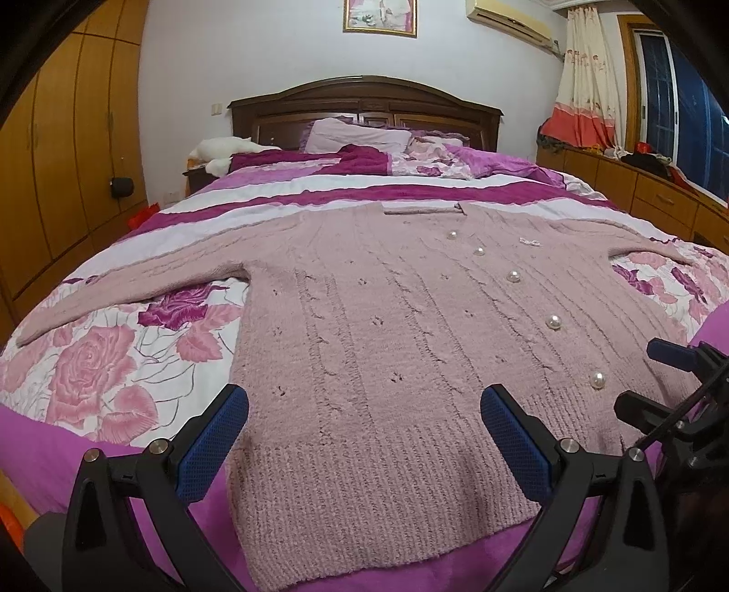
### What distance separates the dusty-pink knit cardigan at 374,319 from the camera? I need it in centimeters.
About 19.7cm

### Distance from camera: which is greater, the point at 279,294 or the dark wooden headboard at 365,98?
The dark wooden headboard at 365,98

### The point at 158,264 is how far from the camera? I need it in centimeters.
About 29.1cm

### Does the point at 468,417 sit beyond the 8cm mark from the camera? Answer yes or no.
Yes

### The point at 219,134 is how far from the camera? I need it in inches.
About 64.7in

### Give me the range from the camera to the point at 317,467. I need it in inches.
About 4.5in

